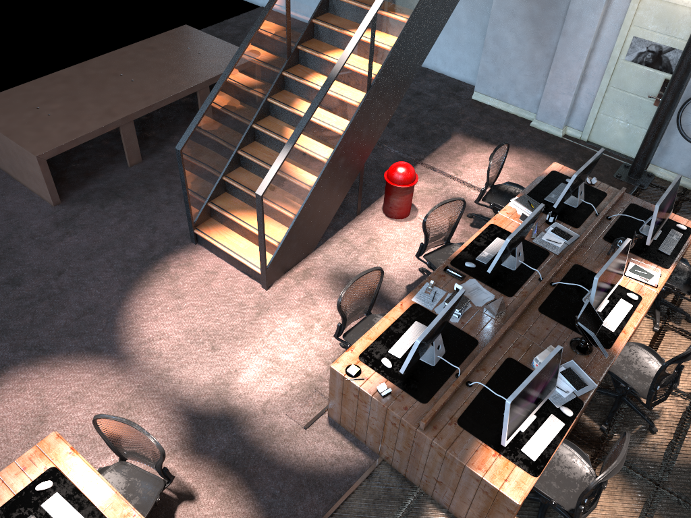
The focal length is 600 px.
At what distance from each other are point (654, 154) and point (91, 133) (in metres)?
7.48

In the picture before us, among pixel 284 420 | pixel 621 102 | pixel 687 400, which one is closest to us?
pixel 284 420

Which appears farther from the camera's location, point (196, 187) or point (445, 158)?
point (445, 158)

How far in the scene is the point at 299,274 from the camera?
665 centimetres

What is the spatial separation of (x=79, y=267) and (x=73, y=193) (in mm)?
1399

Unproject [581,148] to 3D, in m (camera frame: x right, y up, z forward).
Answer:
(3.50, 1.64, 8.88)

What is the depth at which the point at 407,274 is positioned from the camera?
675 cm

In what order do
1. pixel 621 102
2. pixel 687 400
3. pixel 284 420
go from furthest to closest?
pixel 621 102 > pixel 687 400 > pixel 284 420

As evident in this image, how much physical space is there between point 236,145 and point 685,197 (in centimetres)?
601

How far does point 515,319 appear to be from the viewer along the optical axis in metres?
5.24

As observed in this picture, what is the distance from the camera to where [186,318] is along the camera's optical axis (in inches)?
241

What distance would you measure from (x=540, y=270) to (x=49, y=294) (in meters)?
5.02

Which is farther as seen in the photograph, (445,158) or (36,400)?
(445,158)

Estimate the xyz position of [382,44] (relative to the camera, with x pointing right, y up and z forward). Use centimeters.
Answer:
(38, 219, 611)

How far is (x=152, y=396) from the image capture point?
17.8 feet

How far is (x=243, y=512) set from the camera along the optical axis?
471cm

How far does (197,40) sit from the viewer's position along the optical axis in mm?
9229

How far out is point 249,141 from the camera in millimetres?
6894

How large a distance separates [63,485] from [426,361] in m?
2.80

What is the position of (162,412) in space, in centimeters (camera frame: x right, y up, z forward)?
(-162, -136, 532)

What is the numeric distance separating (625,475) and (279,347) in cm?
330

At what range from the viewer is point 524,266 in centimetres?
585

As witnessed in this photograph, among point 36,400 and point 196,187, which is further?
point 196,187
